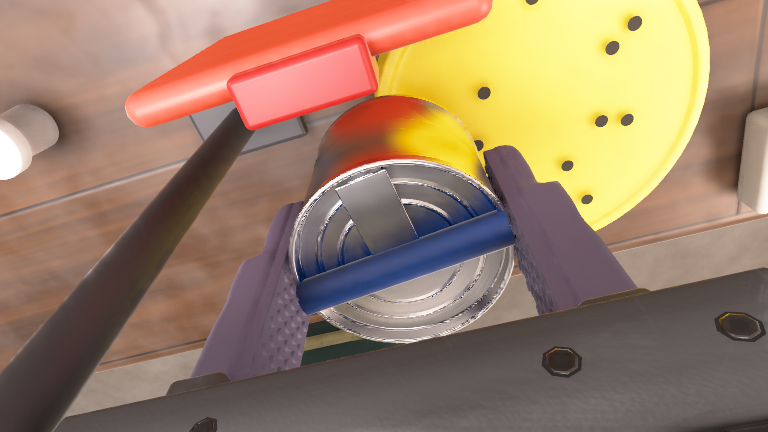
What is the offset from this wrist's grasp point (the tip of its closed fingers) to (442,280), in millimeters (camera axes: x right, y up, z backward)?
(12, -24, 22)

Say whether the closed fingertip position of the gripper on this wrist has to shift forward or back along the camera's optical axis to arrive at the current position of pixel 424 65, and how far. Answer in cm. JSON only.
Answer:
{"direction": "forward", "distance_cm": 4.8}

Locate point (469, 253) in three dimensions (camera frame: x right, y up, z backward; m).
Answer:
(0.022, -0.010, -0.114)

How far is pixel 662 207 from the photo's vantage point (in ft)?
0.95

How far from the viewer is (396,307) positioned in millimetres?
136

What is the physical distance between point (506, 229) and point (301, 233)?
0.05 metres

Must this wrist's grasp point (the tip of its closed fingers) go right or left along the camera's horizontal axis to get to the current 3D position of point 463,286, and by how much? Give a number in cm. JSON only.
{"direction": "right", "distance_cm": 1.8}

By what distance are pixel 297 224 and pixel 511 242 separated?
0.179 feet

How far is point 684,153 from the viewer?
10.65 inches

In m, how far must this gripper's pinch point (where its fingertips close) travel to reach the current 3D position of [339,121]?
0.03

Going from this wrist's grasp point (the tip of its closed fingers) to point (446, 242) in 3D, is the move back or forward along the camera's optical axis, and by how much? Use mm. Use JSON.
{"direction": "back", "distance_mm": 38}

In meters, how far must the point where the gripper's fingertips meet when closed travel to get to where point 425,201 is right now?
0.04

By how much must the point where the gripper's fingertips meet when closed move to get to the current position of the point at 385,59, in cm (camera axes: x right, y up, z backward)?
(-0.4, 6.4, -4.6)

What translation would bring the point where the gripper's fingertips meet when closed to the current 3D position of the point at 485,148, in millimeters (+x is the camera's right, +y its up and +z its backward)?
(45, 28, -69)

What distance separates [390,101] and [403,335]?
0.08 meters

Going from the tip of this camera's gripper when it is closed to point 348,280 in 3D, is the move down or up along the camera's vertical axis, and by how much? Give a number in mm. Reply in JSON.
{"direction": "down", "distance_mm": 22}

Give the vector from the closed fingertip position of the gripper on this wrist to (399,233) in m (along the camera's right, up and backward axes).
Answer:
(-0.001, -0.010, 0.033)

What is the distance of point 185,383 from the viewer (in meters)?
0.09

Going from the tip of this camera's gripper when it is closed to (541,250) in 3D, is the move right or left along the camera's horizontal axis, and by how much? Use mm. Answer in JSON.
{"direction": "right", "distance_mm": 28}

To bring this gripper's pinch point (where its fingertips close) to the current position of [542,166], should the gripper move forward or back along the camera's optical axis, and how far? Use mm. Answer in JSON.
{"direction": "forward", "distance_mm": 75}
